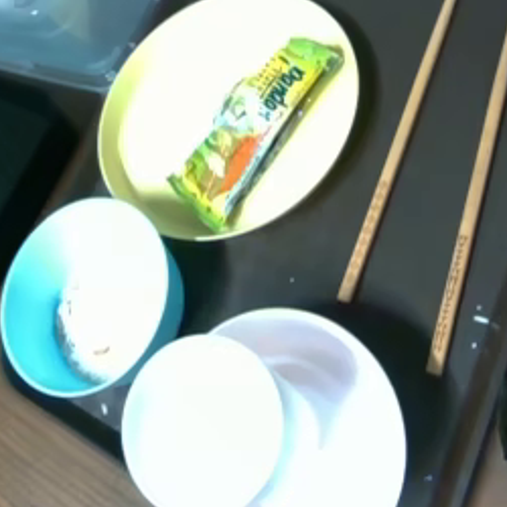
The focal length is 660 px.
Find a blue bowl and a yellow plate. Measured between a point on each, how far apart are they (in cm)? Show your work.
Blue bowl: at (98, 240), depth ≈ 42.9 cm
Yellow plate: at (224, 35), depth ≈ 47.3 cm
Difference across the image ≈ 16.6 cm
Depth difference = 47.3 − 42.9 = 4.4 cm
Straight-line distance = √(difference across the image² + depth difference²) = √(16.6² + 4.4²) = 17.2 cm
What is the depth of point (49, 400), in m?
0.42
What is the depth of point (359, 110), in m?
0.40
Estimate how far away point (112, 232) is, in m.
0.42
